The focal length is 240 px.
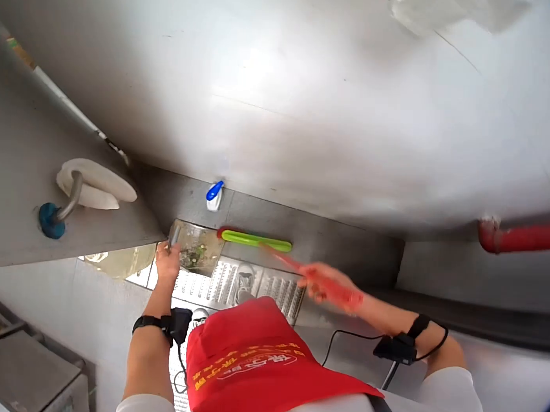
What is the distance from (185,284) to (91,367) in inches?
41.66

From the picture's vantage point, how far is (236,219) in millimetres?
1279

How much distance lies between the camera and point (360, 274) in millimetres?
1503

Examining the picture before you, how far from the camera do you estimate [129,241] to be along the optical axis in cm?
60.1

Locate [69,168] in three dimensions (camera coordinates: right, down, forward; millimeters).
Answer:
(-372, -65, 318)

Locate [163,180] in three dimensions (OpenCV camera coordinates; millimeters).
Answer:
(-620, -141, 1238)

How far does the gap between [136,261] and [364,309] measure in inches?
34.59

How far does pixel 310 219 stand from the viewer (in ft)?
4.900

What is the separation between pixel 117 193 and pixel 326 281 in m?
0.511

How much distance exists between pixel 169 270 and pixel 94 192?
0.758 feet

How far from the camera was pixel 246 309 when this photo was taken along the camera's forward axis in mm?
796

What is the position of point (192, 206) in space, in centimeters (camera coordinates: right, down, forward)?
(-43.2, 0.7, 121.8)

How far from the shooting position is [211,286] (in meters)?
1.227

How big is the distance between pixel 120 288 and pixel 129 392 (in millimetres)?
1121

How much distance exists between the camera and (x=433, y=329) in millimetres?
307

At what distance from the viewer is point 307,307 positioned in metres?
1.322

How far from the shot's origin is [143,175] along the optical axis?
1.246 metres
